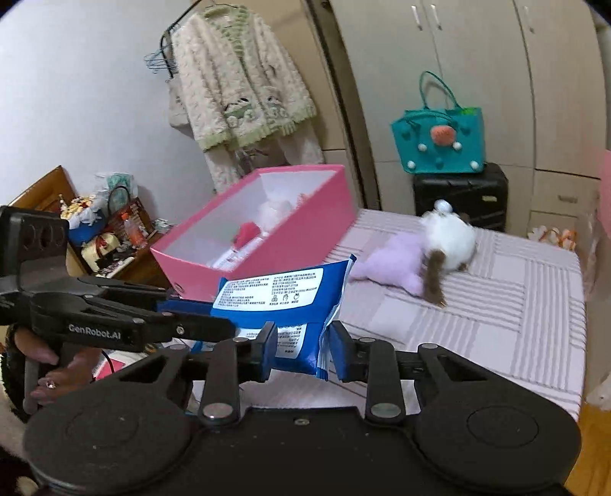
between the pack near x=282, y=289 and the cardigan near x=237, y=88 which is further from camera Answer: Of the pair the pack near x=282, y=289 and the cardigan near x=237, y=88, the one farther out is the cardigan.
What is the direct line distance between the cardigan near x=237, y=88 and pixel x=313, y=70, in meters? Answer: Going straight from the cardigan near x=237, y=88 to pixel x=313, y=70 covers 0.407 m.
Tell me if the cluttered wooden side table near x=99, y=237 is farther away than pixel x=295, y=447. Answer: Yes.
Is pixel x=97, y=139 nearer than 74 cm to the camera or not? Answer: No.
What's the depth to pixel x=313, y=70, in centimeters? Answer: From where the picture was taken, pixel x=313, y=70 is about 109.5 cm away.
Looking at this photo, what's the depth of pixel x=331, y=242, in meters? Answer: The estimated depth of pixel x=331, y=242 from the camera is 0.455 m.
